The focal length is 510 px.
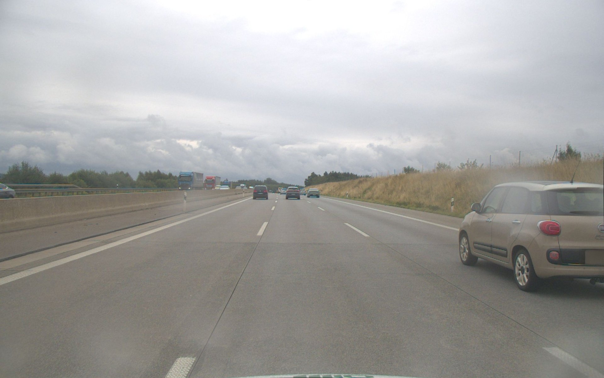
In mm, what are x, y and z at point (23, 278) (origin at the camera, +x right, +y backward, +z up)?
(-4665, -8367, -1457)

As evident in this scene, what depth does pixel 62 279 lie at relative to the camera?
825 centimetres

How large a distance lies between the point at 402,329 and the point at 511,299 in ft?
8.14

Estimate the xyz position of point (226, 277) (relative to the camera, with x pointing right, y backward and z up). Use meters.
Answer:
(-1.34, -8.45, -1.46)

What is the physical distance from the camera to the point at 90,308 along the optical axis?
6.42m

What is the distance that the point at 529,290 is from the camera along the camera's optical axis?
7850mm

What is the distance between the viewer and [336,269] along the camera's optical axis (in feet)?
32.0

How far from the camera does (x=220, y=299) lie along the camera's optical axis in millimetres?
6874

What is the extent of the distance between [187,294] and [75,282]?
2.19 meters

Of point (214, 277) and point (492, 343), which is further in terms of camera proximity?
point (214, 277)

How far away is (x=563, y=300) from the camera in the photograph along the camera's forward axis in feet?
22.9

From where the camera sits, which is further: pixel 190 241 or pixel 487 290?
pixel 190 241

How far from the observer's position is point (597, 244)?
6.16m

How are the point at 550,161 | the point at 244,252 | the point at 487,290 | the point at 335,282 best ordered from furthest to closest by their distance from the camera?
1. the point at 550,161
2. the point at 244,252
3. the point at 335,282
4. the point at 487,290

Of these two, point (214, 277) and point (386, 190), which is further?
point (386, 190)

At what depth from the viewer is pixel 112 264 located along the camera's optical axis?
9.98 m

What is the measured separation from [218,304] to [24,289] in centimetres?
312

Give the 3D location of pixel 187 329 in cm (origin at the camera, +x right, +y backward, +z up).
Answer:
(-130, -552, -148)

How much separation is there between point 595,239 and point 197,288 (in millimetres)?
5488

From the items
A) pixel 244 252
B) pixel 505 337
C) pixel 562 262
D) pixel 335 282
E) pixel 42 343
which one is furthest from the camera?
pixel 244 252

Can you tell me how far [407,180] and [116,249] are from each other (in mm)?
58473

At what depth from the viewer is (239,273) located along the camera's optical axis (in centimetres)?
902

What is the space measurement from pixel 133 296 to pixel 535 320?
526cm
